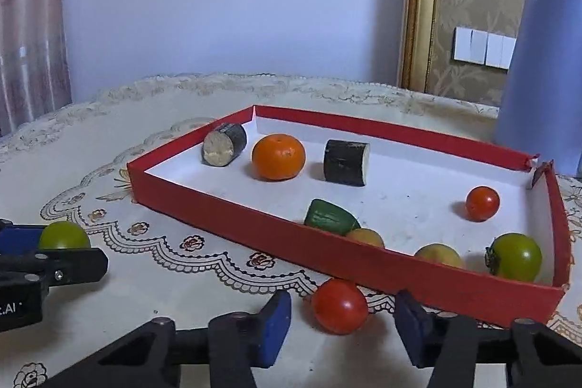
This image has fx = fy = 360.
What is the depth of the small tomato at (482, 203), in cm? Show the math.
Physical span ≈ 2.7 cm
Edge pixels: (482, 185), (482, 221)
Span in the image = 221 − 185 = 36 px
Depth = focal length × physical span / span in the image = 360 × 2.7 / 36 = 27.0 cm
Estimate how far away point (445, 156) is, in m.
0.330
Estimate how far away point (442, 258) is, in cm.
18.2
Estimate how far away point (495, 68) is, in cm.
82.6
